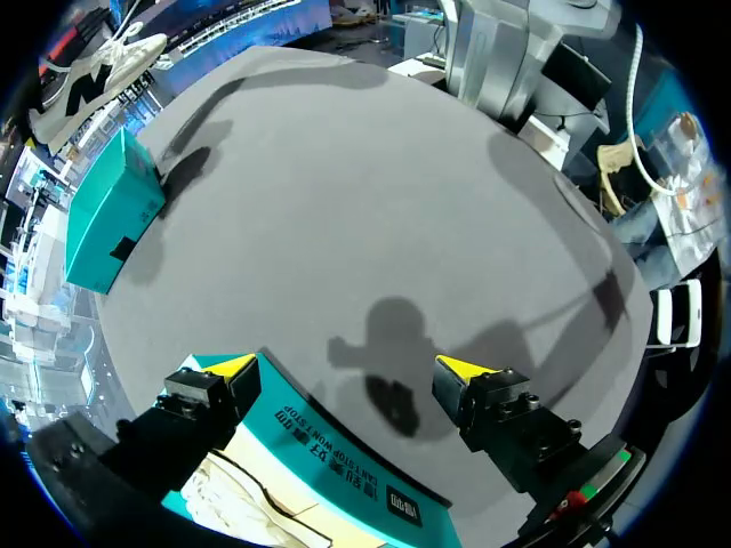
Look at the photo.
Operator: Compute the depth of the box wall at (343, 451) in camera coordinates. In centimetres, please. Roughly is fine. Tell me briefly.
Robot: Looks like 22 cm.
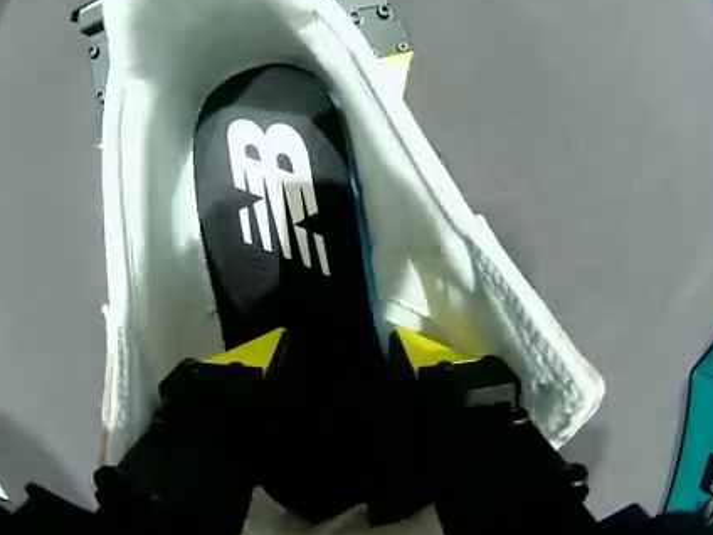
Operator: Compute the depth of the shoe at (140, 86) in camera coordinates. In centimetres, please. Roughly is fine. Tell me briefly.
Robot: Looks like 7 cm.
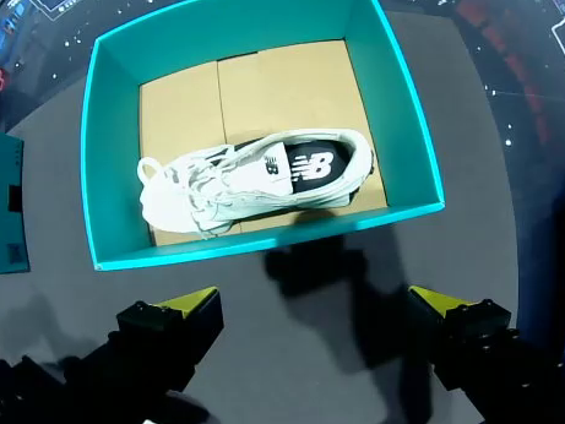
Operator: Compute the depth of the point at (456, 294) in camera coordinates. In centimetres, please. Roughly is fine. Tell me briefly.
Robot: Looks like 35 cm.
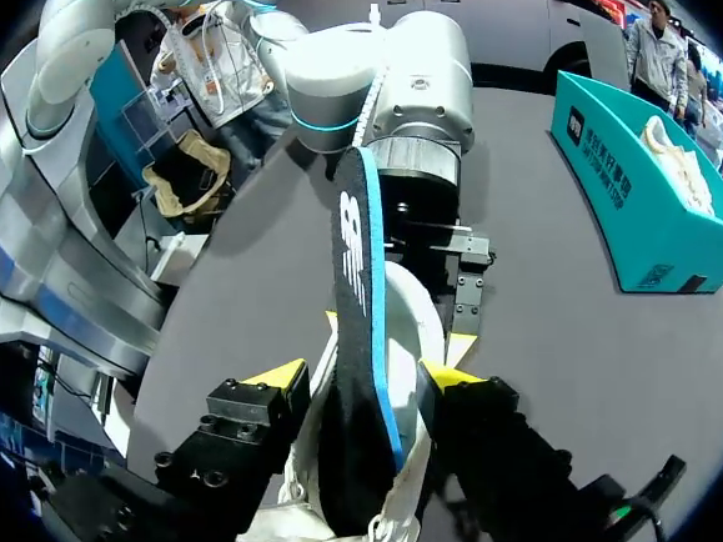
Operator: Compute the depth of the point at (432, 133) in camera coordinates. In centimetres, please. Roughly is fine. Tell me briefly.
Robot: Looks like 19 cm.
